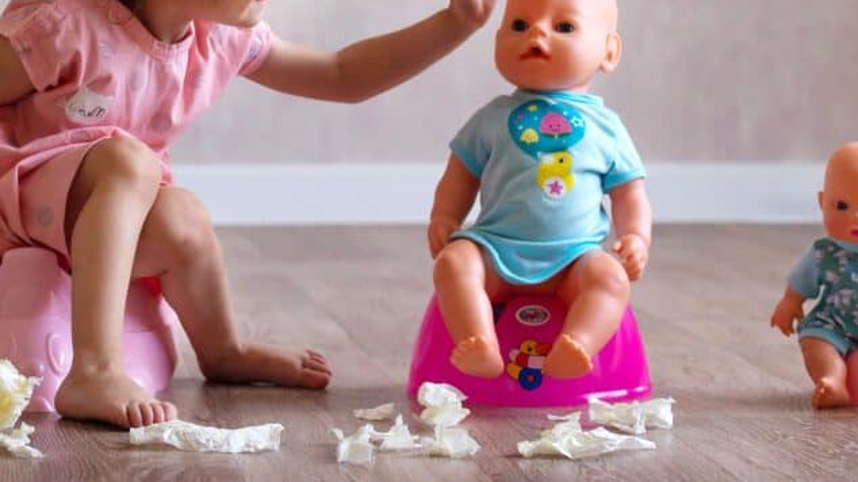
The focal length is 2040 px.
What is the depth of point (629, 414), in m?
1.803
